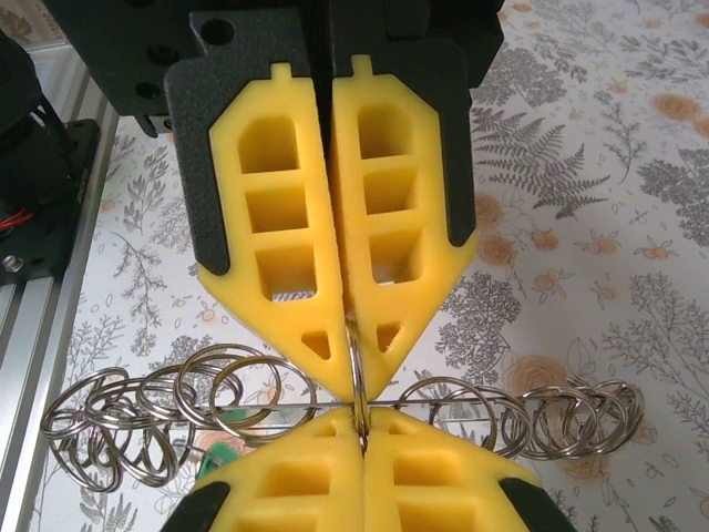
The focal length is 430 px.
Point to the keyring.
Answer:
(532, 411)

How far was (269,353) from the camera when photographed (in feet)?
0.963

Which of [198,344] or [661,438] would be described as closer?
[661,438]

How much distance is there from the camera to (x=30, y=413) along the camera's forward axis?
0.921ft

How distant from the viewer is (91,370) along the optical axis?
29.5 cm

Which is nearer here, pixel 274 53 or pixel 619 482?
pixel 274 53

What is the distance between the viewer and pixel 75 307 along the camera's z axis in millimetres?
328

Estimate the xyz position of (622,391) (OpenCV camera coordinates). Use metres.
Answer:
(0.156, 0.075, 0.253)

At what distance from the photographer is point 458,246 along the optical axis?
0.281 feet

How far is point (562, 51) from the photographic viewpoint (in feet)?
1.568

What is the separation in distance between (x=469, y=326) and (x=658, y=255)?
0.508 feet

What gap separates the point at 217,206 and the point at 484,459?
0.205 ft

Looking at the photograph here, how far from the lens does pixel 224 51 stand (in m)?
0.079

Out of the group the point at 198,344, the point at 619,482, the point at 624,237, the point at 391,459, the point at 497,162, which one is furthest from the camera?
the point at 497,162

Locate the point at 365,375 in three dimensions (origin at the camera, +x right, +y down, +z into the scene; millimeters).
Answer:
(1, 21, 84)

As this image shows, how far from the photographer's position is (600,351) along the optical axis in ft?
0.907

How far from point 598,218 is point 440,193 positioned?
30.9 centimetres

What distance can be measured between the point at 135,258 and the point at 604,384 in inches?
13.68
